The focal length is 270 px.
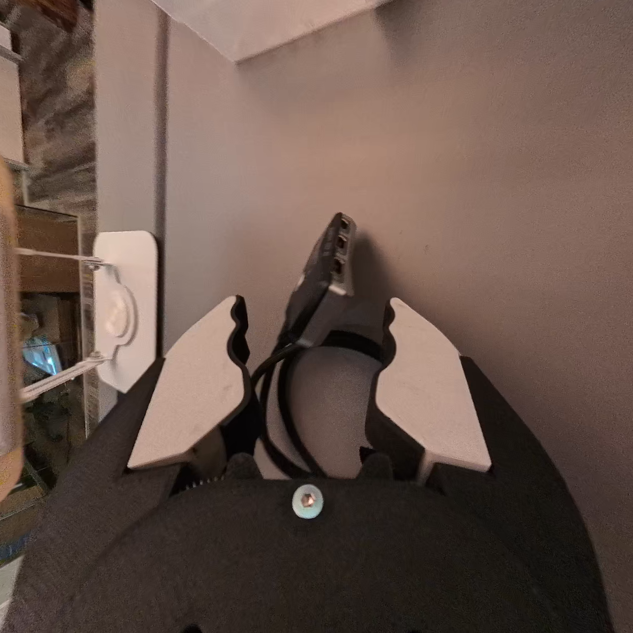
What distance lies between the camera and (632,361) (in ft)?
0.422

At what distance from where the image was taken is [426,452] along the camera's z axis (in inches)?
2.44

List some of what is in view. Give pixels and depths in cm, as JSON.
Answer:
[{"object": "grey HDMI switch", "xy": [325, 274], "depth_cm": 12.4}, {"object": "grey table", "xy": [479, 171], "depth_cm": 15.5}]

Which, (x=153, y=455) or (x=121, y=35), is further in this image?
(x=121, y=35)

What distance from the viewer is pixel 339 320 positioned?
20.7 cm

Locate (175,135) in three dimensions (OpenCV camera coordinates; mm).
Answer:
(-155, -200, 294)

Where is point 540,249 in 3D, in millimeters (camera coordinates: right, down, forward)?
(121, -36, 144)

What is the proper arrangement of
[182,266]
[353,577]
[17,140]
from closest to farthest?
[353,577] → [182,266] → [17,140]

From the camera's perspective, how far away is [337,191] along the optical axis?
201 mm

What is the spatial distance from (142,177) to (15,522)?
12.158 feet

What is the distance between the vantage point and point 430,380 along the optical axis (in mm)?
81

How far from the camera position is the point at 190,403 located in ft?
0.237

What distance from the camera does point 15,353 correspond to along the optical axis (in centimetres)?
23.3

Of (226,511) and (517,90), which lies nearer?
(226,511)

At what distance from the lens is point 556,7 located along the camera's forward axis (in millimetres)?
134

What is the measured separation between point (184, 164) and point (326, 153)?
0.180m

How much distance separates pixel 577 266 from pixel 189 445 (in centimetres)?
18.9

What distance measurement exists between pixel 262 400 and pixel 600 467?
0.210m
